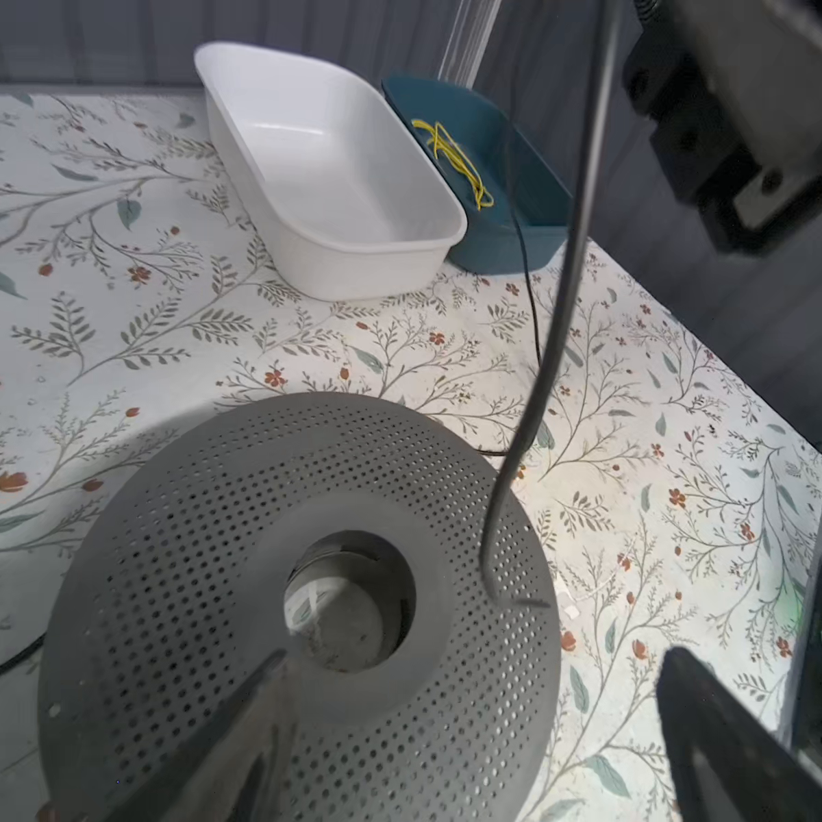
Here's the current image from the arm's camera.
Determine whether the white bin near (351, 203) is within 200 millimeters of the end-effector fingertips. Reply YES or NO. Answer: NO.
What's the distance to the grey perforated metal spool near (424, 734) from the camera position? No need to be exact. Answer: About 176 millimeters.
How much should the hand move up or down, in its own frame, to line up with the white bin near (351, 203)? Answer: Up 56 millimeters.
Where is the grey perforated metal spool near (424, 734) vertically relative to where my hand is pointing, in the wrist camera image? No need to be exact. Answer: Down 94 millimeters.
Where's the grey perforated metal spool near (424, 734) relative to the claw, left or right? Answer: Left.
